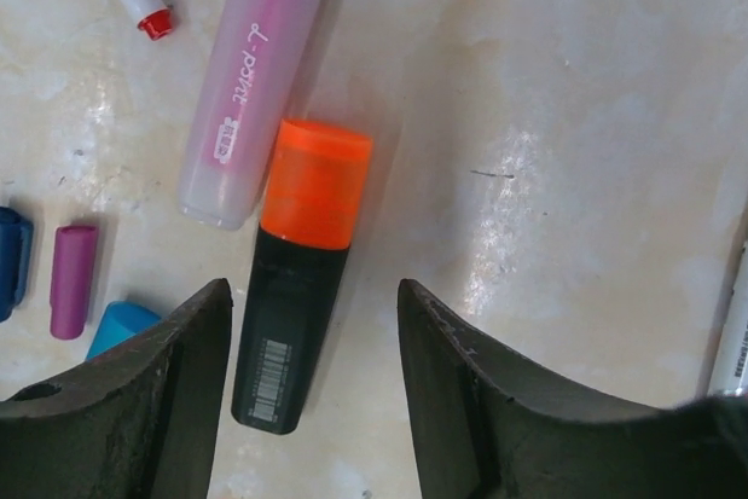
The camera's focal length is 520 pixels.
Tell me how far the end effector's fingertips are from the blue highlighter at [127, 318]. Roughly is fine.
69mm
